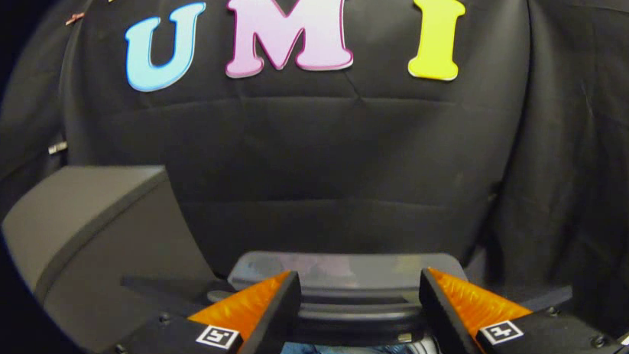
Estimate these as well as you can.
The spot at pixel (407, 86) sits 63cm from the camera.
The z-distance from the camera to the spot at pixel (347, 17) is 54cm.
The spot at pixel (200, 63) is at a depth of 62cm.
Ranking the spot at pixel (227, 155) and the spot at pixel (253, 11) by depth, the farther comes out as the spot at pixel (227, 155).
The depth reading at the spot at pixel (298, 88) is 65cm.
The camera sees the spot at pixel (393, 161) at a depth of 74cm.
